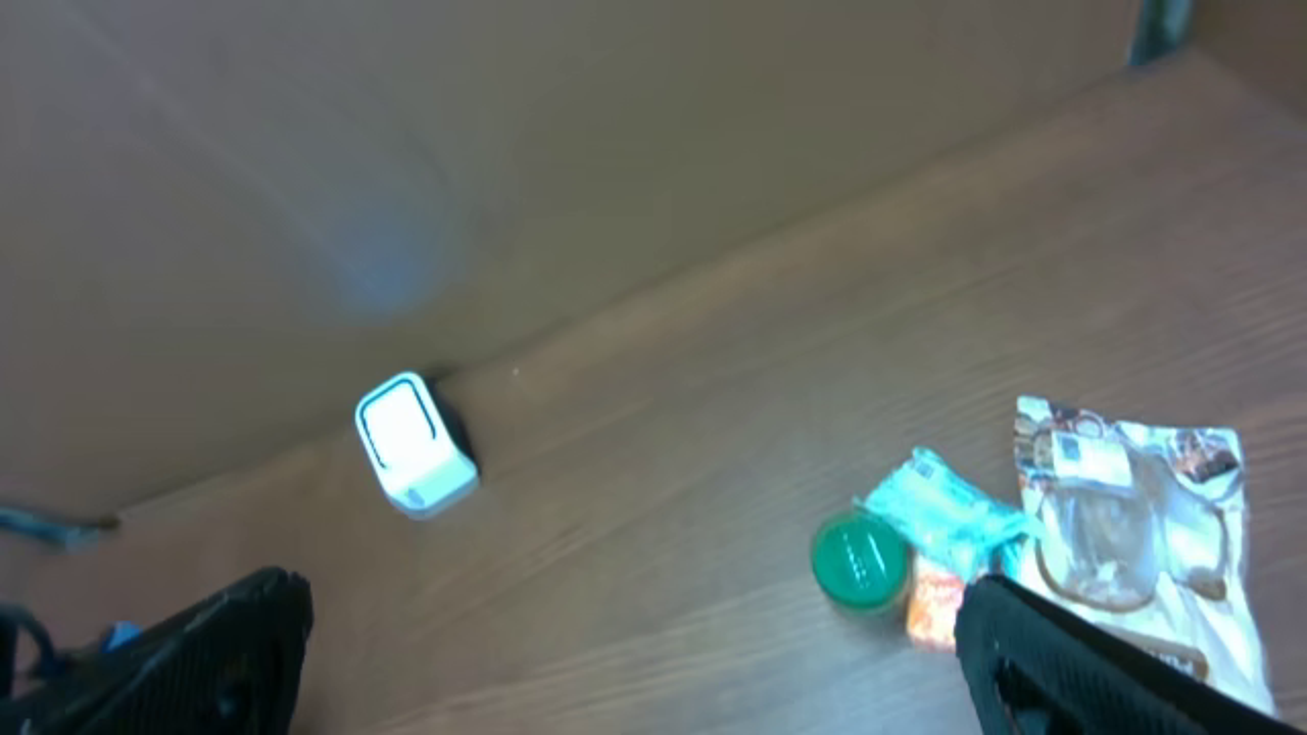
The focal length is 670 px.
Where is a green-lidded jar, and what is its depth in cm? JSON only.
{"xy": [858, 562], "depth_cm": 46.6}
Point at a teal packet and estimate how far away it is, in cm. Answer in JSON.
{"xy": [940, 507], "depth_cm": 51.2}
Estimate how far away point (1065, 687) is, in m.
0.07
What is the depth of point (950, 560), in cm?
49.0
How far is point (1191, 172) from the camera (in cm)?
61.3
